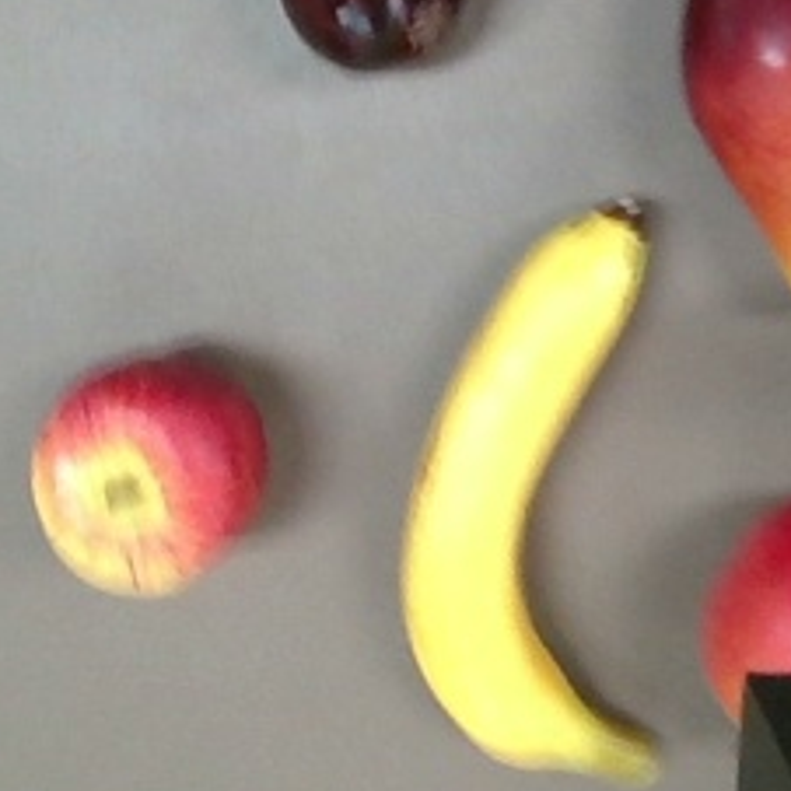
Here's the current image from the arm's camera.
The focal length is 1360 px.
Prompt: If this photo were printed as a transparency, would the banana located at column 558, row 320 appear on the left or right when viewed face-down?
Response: Left.

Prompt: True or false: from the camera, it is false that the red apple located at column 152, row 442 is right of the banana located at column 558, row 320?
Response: True.

